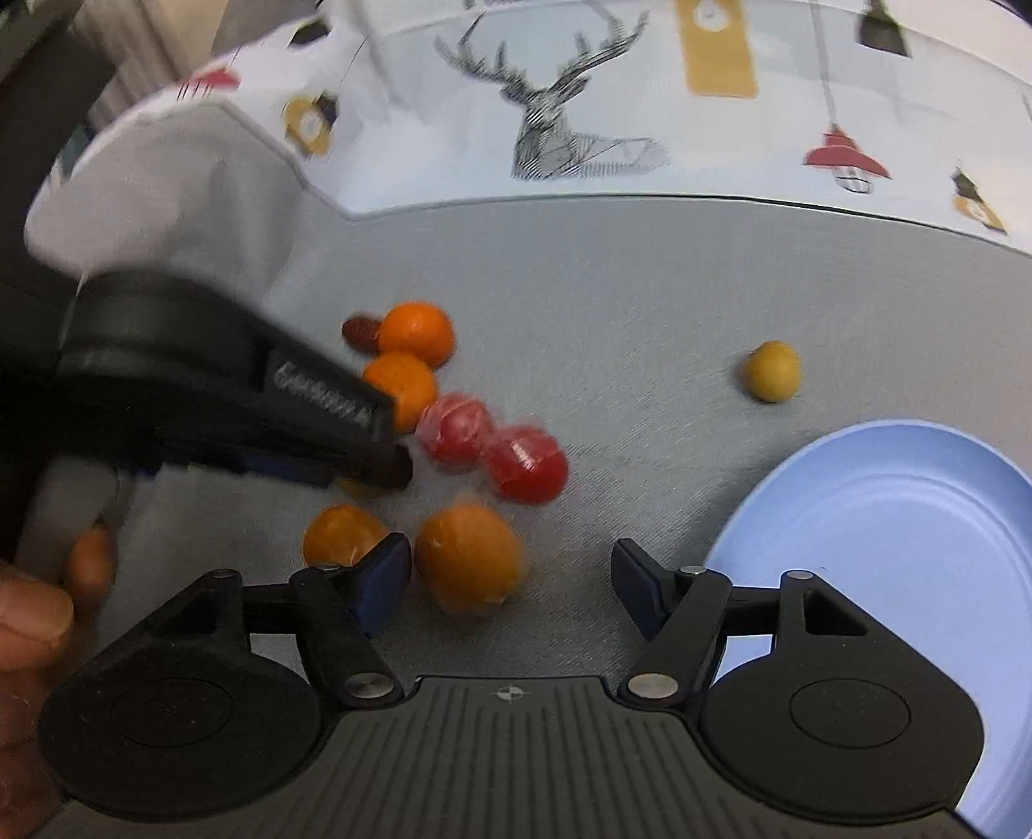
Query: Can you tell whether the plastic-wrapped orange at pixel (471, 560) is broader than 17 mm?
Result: Yes.
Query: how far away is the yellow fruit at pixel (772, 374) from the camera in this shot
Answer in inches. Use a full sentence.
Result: Relative to the camera, the yellow fruit at pixel (772, 374) sits at a depth of 7.4 in.
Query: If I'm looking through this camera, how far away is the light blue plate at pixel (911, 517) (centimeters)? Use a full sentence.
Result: From the viewpoint of this photo, the light blue plate at pixel (911, 517) is 14.2 cm away.
